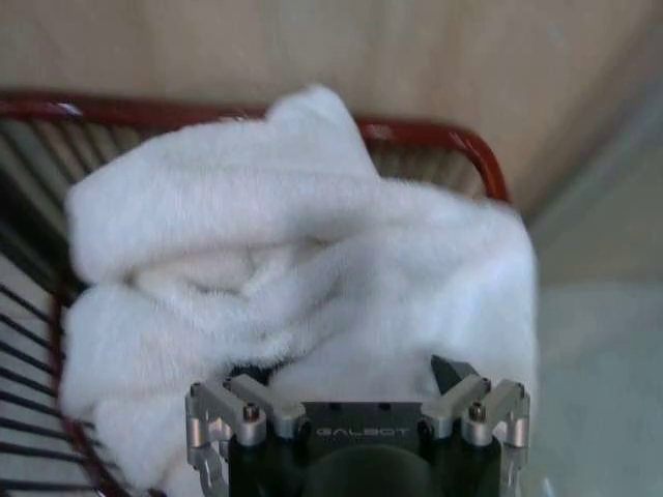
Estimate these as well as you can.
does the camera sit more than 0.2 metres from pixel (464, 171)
Yep
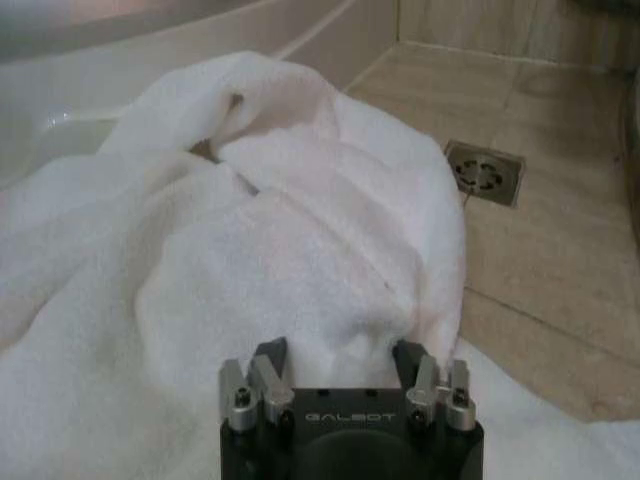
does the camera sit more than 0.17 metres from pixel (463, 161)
Yep
